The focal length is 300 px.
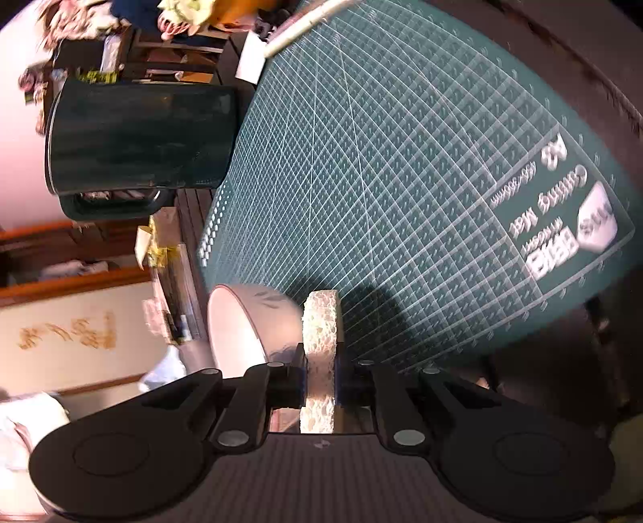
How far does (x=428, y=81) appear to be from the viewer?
4.63 inches

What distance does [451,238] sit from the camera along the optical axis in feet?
0.420

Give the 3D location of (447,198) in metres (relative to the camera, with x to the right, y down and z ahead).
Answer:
(0.057, -0.039, 0.126)

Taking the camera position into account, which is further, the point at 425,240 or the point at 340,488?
the point at 425,240

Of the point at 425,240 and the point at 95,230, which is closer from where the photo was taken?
the point at 425,240

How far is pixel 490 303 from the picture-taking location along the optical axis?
11.7cm

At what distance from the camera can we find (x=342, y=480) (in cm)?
4.4

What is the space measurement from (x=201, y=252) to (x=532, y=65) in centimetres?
46.4

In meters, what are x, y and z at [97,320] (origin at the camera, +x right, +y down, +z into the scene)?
(-1.380, 0.237, 1.431)

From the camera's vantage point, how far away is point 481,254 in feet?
0.385

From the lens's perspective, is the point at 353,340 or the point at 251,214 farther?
the point at 251,214

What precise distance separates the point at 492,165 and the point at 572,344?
0.082m

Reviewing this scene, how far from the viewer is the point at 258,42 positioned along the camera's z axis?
0.781 ft

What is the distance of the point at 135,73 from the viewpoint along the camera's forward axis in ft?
3.618

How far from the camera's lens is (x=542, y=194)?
0.090 metres

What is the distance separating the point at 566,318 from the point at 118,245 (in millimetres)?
3004

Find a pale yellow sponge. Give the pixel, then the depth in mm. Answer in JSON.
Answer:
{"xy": [319, 330], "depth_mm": 117}

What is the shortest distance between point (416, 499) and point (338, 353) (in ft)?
0.240
